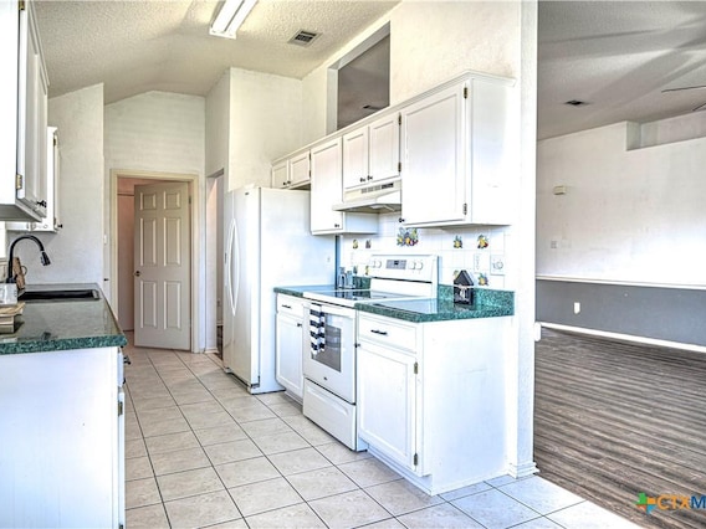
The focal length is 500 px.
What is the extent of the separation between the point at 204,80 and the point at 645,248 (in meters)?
5.81

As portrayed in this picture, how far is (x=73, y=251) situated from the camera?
175 inches

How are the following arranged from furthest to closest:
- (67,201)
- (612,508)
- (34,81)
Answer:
1. (67,201)
2. (612,508)
3. (34,81)

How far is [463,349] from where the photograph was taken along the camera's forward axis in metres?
2.57

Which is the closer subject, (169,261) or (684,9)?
(684,9)

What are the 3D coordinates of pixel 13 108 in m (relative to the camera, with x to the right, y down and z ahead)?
(-1.12, -0.51, 1.62)

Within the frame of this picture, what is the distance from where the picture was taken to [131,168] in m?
5.59

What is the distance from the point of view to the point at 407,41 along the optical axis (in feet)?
12.0

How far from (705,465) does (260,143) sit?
451 centimetres

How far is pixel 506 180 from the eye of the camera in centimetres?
270

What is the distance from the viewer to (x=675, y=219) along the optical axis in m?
6.18

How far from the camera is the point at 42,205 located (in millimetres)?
2398

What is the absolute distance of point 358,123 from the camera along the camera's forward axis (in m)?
3.60

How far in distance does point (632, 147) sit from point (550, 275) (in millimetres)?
2174

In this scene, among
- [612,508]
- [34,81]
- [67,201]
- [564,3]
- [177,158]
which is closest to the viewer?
[34,81]

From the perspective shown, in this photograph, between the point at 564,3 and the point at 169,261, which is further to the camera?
the point at 169,261

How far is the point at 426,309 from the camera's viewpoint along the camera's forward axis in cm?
264

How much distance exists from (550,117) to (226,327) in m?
5.01

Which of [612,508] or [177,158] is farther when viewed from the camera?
[177,158]

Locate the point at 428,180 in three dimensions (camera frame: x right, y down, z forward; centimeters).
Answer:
(43, -48, 289)

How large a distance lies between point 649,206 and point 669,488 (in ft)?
15.9

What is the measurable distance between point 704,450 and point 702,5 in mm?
3086

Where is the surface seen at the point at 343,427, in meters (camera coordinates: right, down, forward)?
(-0.06, 1.02, 3.09)
